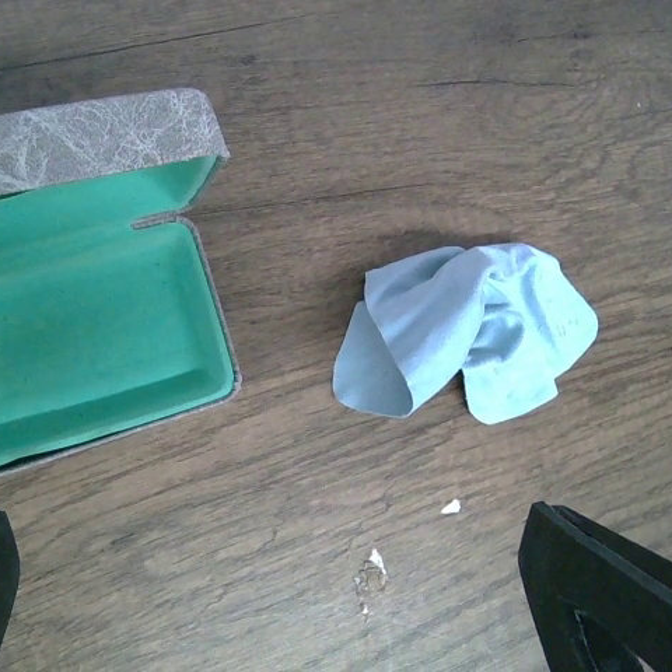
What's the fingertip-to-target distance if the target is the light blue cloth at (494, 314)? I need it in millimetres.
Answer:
156 millimetres
